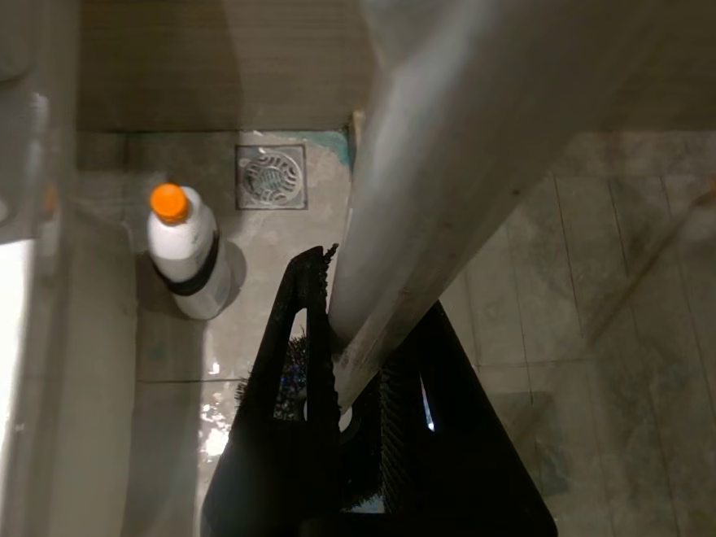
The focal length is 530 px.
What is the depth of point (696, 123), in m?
0.785
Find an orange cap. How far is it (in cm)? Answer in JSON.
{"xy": [169, 203], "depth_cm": 45.8}
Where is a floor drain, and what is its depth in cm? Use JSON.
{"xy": [270, 176], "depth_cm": 77.3}
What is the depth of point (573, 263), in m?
0.748
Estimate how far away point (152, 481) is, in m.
0.643
